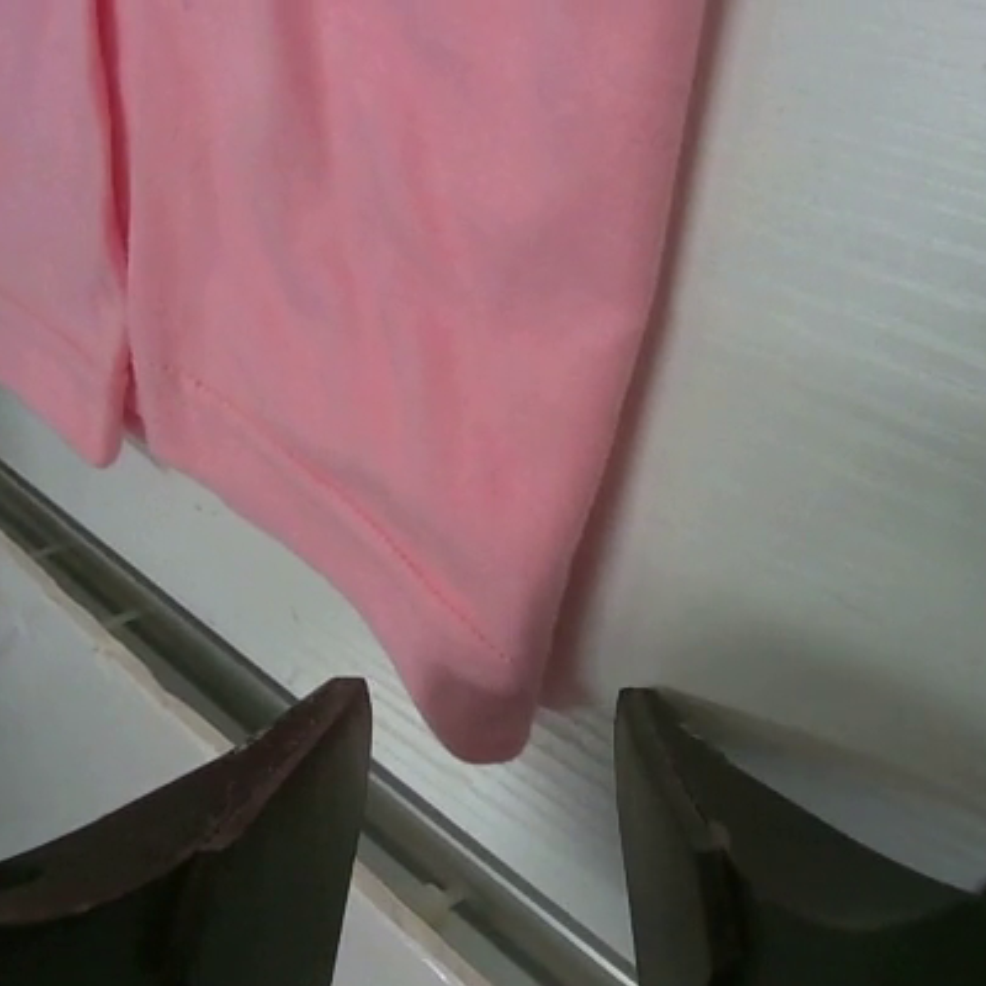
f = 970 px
(1) teleop check: sideways distance from claw to the cloth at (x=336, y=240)?
Solution: left: 2.6 cm
(2) How much farther forward along the approach axis is the cloth than the fingertips?
Solution: around 6.4 cm
